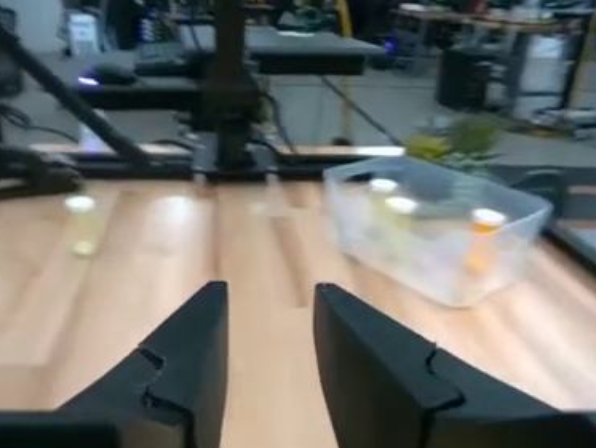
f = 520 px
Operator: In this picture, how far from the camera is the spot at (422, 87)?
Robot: 526.3 cm
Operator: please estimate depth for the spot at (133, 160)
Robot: 75.3 cm
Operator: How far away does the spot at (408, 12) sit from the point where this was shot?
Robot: 498.0 cm
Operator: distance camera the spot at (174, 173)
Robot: 76.1 cm
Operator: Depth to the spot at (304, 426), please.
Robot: 35.3 cm
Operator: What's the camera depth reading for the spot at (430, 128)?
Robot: 77.0 cm
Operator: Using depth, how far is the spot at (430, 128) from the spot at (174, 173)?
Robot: 37.8 cm
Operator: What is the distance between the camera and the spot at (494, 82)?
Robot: 475.7 cm
